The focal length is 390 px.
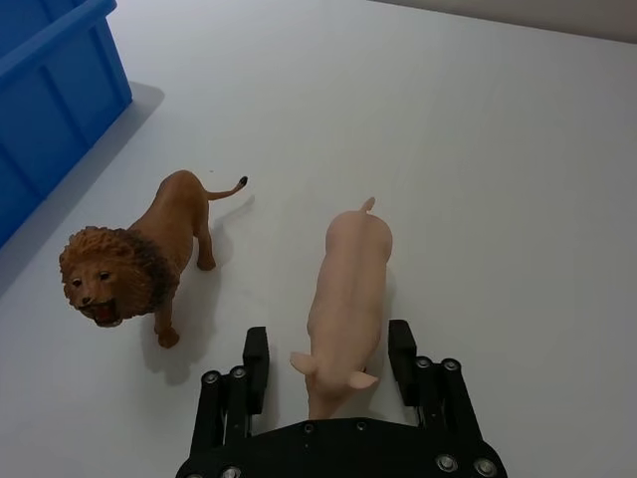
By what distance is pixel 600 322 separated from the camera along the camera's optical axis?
19.2cm

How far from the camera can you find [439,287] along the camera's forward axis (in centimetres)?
20.2

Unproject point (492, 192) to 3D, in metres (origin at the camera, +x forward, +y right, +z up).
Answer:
(0.246, 0.111, 0.030)

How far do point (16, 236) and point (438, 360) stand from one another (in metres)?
0.229

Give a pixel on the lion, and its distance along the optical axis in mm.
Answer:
[134,263], 132 mm

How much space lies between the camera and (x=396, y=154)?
0.871ft

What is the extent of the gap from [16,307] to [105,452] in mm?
88

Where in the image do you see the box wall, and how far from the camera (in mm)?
(50, 90), 213 mm

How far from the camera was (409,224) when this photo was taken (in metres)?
0.228

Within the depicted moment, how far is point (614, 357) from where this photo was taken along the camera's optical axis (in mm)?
182

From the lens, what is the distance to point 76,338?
17.8 cm

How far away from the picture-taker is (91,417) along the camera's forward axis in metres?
0.158

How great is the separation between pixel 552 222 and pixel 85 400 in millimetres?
259

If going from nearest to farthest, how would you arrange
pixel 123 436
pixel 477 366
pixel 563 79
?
pixel 123 436
pixel 477 366
pixel 563 79

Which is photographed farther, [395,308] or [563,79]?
[563,79]

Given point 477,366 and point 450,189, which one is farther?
point 450,189

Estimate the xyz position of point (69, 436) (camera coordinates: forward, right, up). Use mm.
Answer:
(153, -98, -78)

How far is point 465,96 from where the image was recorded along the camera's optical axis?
1.028ft

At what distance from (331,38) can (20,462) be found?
0.369m
